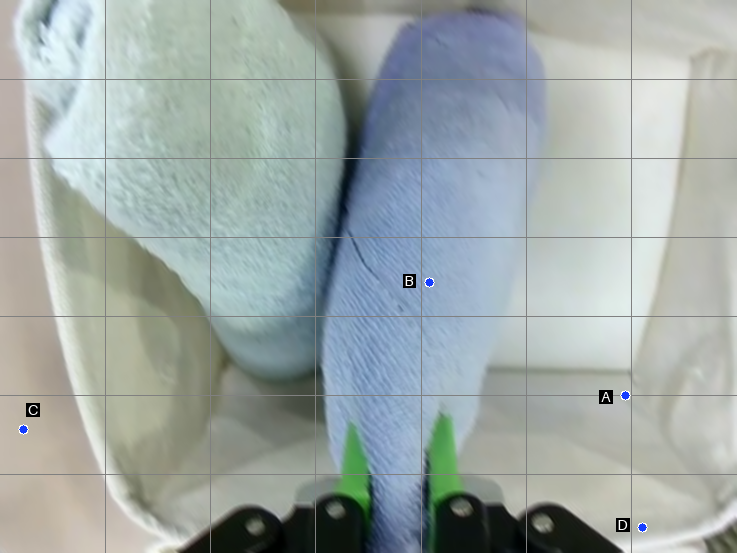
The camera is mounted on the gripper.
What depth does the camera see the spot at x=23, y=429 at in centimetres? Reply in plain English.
About 35.0 cm.
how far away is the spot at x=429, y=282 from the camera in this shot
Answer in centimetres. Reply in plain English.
Roughly 14.1 cm from the viewpoint.
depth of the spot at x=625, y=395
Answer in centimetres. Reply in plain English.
I'd say 28.2 cm.
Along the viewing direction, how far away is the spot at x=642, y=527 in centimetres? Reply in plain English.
Depth: 19.0 cm.
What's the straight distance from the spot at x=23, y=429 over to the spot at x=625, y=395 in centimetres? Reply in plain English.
My estimate is 44.8 cm.
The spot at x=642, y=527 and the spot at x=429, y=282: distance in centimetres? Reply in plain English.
15.8 cm
